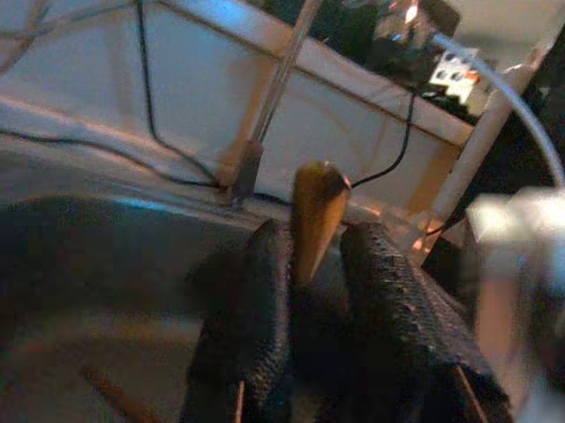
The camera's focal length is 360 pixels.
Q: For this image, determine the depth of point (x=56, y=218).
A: 12.9 in
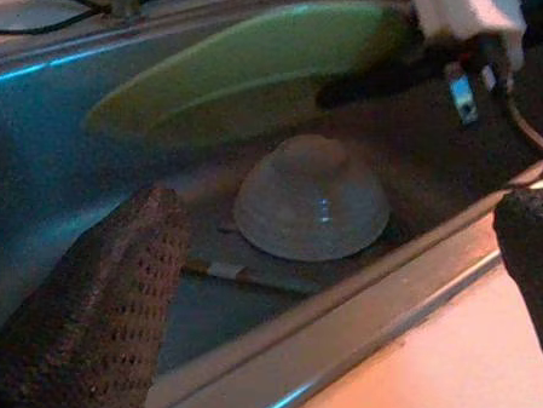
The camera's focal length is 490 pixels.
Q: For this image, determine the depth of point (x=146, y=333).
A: 3.1 in
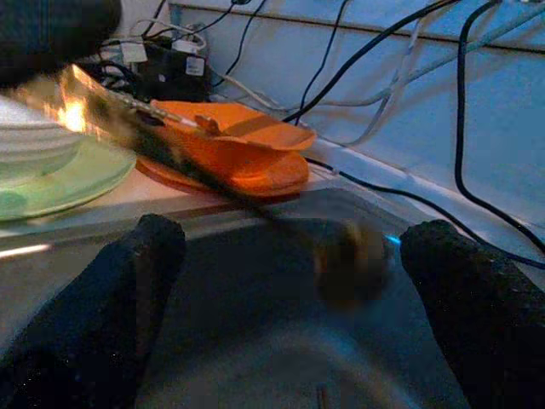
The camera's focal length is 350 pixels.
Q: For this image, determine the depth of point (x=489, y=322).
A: 2.7 in
